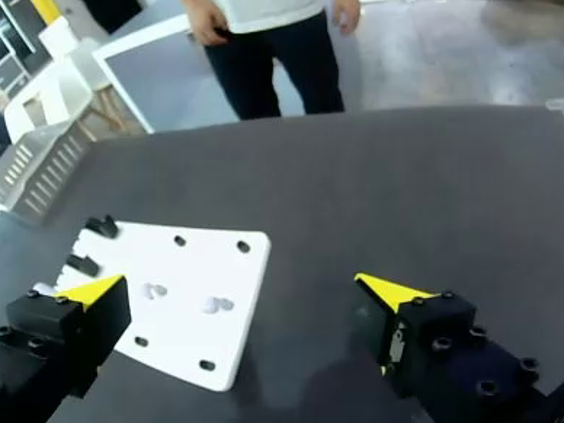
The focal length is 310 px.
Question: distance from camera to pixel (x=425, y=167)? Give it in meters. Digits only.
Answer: 0.293

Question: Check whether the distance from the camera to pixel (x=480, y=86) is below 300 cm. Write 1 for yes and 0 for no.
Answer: 1

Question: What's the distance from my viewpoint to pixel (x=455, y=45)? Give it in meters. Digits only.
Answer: 1.466

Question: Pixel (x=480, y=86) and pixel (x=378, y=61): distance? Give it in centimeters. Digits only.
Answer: 62.2

